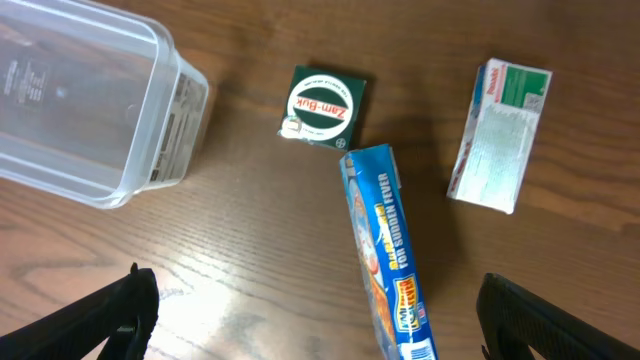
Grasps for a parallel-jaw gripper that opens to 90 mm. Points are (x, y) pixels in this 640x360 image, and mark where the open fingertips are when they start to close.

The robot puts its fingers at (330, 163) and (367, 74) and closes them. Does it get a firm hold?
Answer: Yes

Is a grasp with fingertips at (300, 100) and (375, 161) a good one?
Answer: No

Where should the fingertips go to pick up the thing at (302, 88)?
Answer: [[279, 101], [367, 123]]

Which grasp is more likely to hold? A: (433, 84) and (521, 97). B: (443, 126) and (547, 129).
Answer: B

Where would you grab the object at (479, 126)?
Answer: [[446, 152], [539, 125]]

